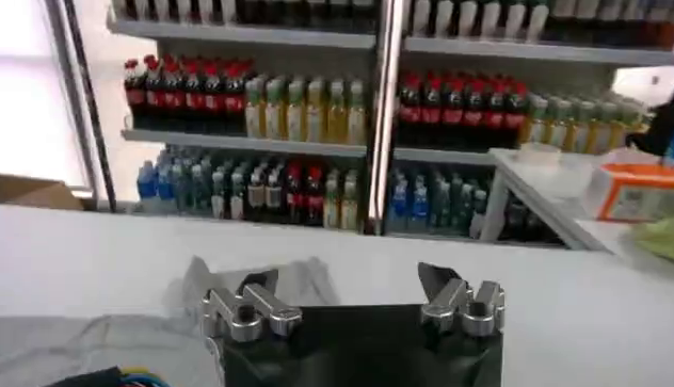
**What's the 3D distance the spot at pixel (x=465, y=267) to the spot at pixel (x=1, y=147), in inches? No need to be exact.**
They're about 104 inches apart.

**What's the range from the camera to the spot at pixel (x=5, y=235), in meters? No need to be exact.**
I'd estimate 0.49 meters.

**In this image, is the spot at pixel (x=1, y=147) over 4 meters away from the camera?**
No.

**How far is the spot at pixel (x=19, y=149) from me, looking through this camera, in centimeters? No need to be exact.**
204 centimeters, roughly.

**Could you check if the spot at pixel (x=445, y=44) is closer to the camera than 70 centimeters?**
No.

